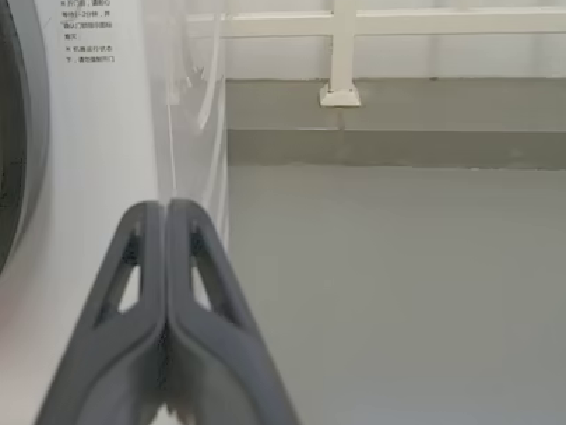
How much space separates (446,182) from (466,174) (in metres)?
0.048

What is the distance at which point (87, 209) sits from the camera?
41.0 cm

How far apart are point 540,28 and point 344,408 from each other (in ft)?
2.629

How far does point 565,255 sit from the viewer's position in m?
1.021

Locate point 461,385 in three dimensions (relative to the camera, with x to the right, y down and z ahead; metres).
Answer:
(0.179, 0.181, 0.796)

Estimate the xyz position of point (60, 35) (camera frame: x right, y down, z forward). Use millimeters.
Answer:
(-122, -96, 356)

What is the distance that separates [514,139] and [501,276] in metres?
0.324

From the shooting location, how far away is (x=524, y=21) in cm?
124.3

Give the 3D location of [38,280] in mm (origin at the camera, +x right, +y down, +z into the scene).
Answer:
(-162, 45, 438)

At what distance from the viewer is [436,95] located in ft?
4.388

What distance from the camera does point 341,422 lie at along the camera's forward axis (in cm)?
74.2

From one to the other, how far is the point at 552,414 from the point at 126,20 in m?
0.613

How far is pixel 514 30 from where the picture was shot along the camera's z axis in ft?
4.132

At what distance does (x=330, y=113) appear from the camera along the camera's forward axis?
1263 millimetres

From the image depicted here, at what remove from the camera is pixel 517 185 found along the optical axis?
1.192 metres

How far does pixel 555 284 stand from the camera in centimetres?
96.3
